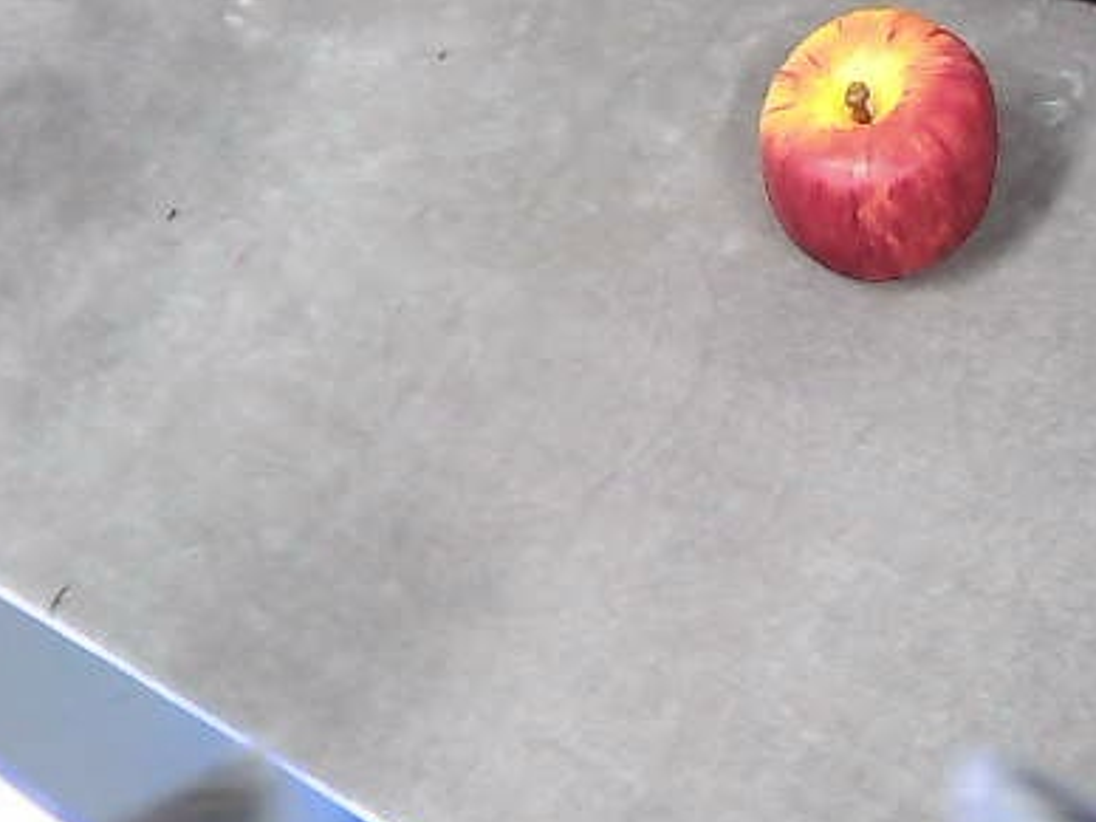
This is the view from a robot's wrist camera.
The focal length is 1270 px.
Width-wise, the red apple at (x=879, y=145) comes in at 7 cm.
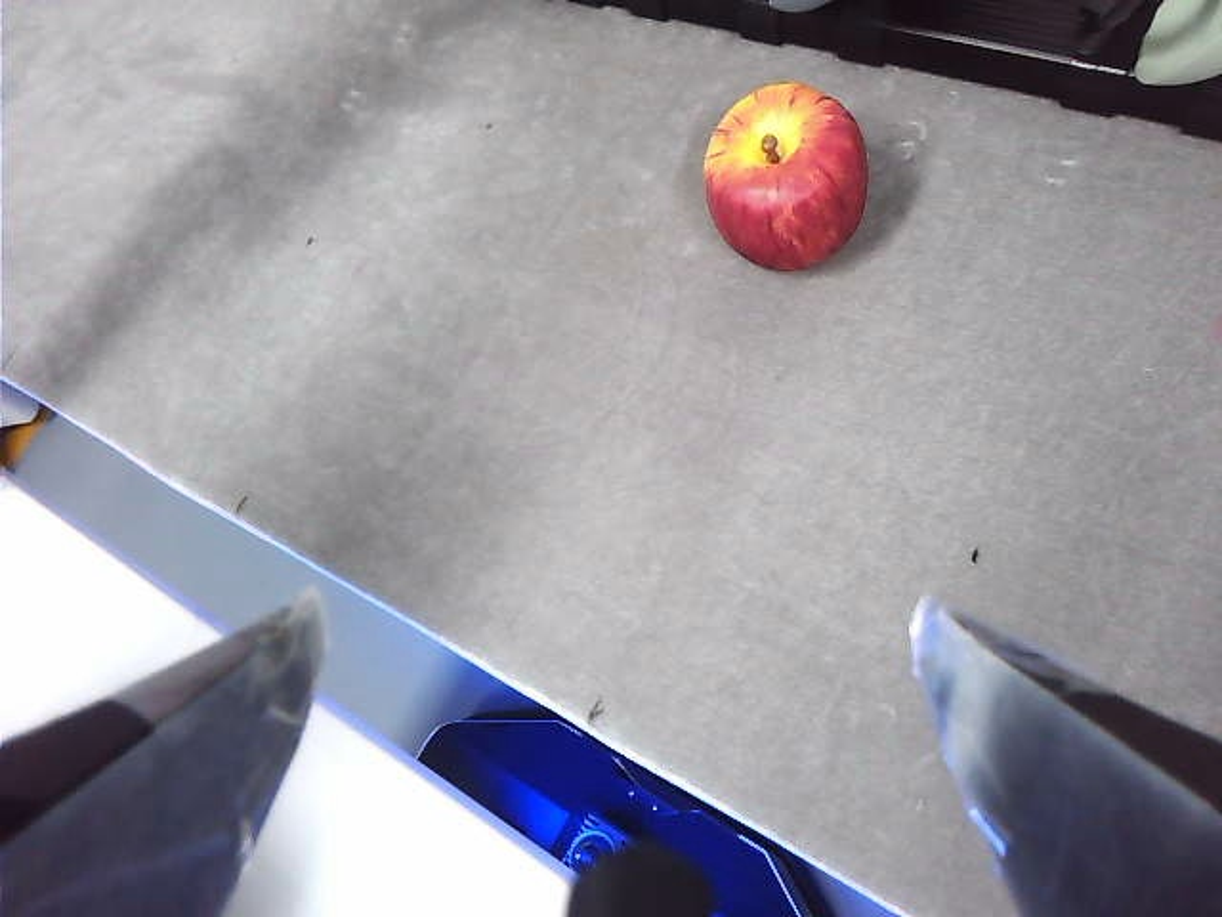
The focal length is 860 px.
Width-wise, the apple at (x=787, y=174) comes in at 7 cm.
